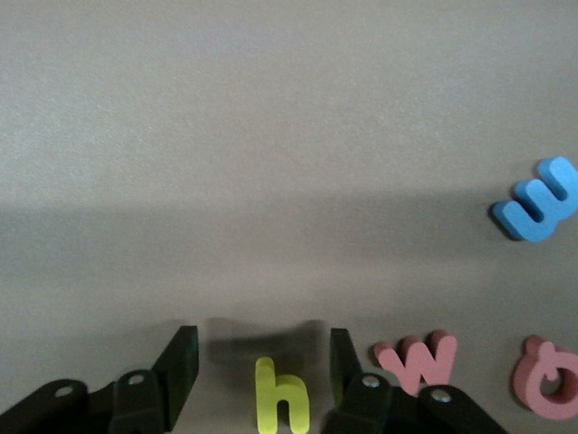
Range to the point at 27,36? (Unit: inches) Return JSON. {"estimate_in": 5.8}
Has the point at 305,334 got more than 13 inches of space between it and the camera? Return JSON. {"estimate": false}
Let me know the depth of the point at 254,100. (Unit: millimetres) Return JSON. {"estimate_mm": 156}
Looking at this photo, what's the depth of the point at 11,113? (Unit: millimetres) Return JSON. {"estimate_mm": 151}
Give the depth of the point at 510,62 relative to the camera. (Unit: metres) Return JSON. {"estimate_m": 0.160}
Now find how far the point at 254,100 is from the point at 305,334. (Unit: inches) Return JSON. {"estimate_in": 4.1}
